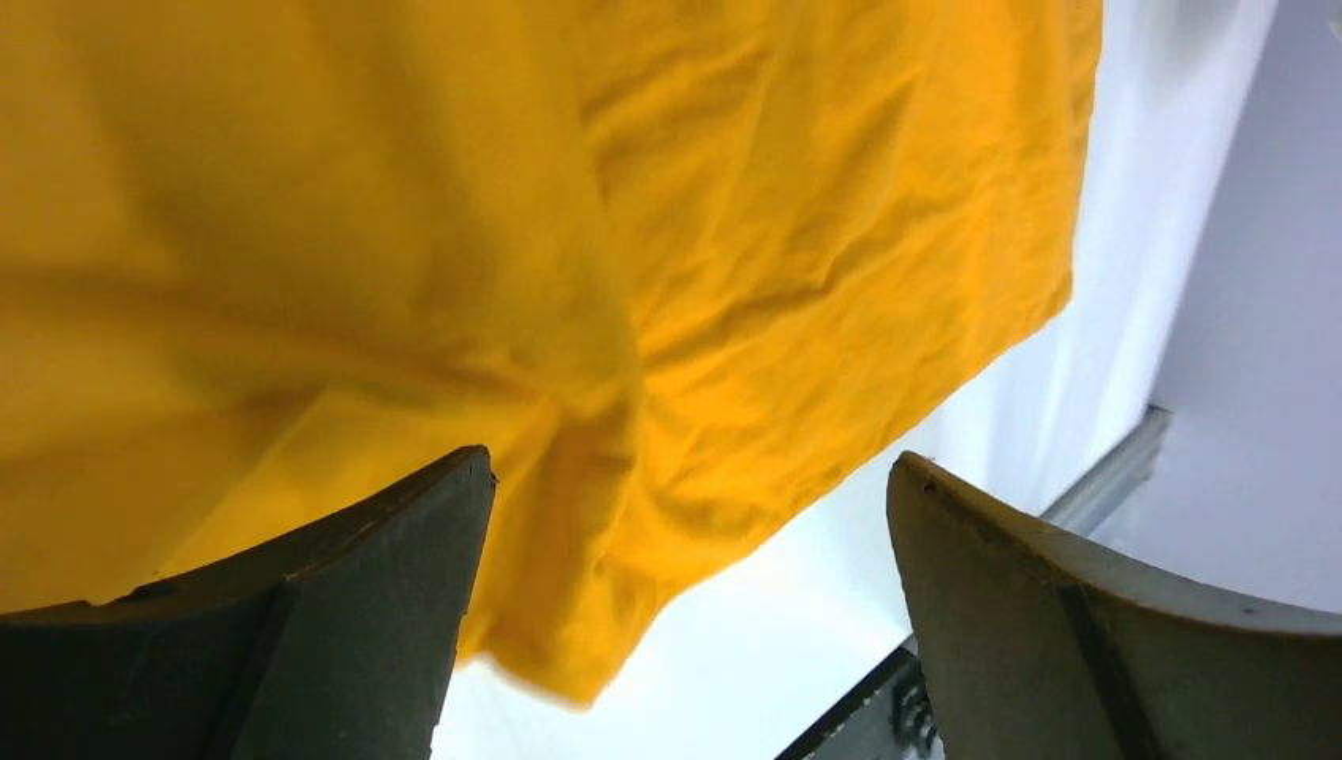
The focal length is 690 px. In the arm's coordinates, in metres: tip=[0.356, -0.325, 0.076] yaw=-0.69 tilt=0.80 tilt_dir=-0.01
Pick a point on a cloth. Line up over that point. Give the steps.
Cloth: pixel (635, 241)
Going straight down, the gripper lands at: (562, 392)
Error right in the picture ≈ 0.024 m
Error up in the picture ≈ 0.039 m
Picture right, in the arm's axes = (cos(yaw), sin(yaw)) = (cos(-0.69), sin(-0.69)) = (0.771, -0.637)
Picture up, in the arm's axes = (-sin(yaw), cos(yaw)) = (0.637, 0.771)
Move = error right × picture right + error up × picture up = 0.024 × (0.771, -0.637) + 0.039 × (0.637, 0.771) = (0.043, 0.015) m
Target = tip + move = (0.356, -0.325) + (0.043, 0.015) = (0.399, -0.310) m
Length of the move = √(0.043² + 0.015²) = 0.046 m
Lined up already (within 0.02 m)? 0.046 ≥ 0.02, so no
